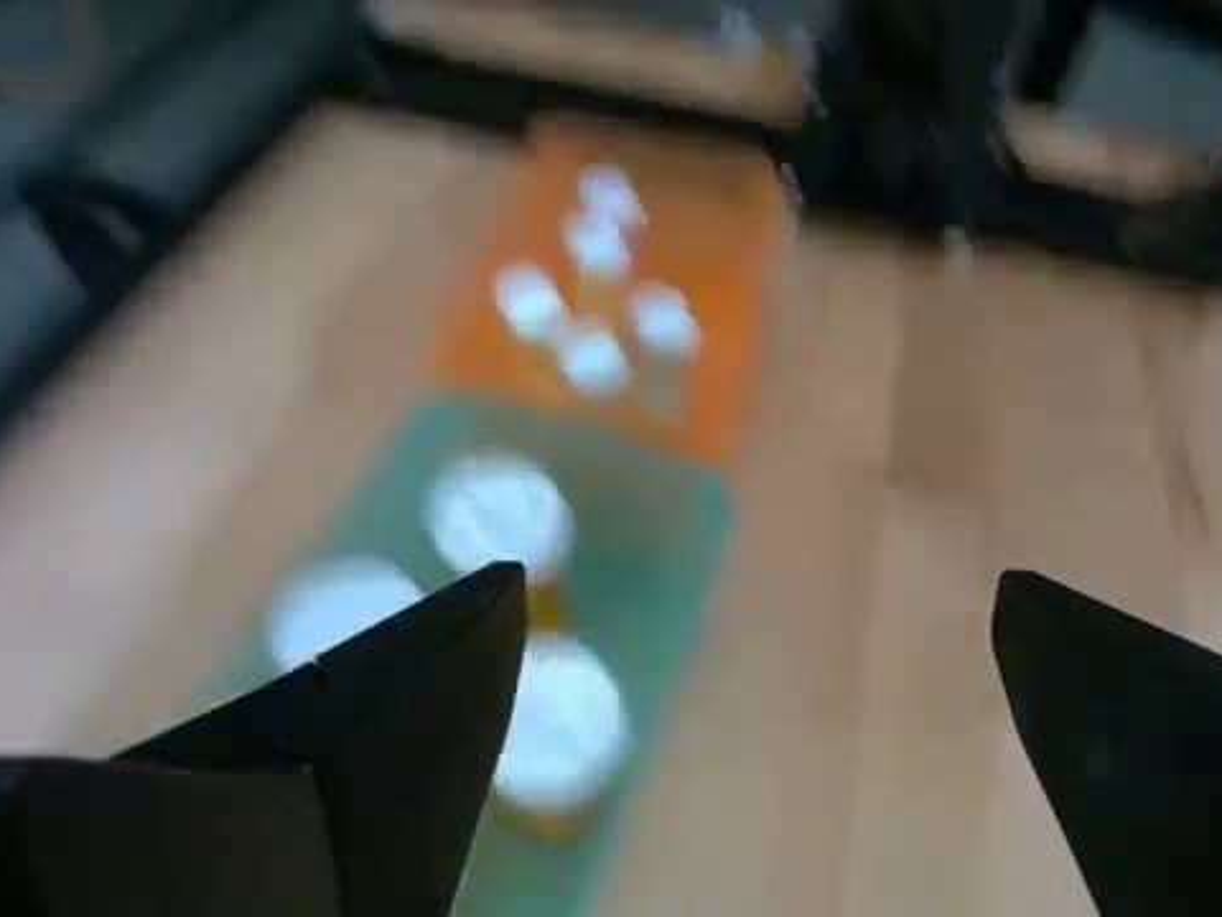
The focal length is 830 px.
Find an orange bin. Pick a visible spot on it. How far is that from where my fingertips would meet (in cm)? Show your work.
Where the fingertips would meet: pixel (763, 611), depth: about 11.0 cm
Orange bin: pixel (706, 245), depth: about 40.4 cm
Forward = object depth - fingertip depth = 40.4 - 11.0 = 29.4 cm
Right of the fingertips: about -0.1 cm
Down from the fingertips: about -12.7 cm
Distance = sqrt(forward^2 + right^2 + down^2) = sqrt(29.4^2 + (-0.1)^2 + (-12.7)^2) = 32.0 cm
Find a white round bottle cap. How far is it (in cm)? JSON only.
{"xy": [350, 594], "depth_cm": 25.6}
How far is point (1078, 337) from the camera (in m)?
0.468
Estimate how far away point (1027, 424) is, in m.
0.424
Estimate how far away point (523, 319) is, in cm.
34.2
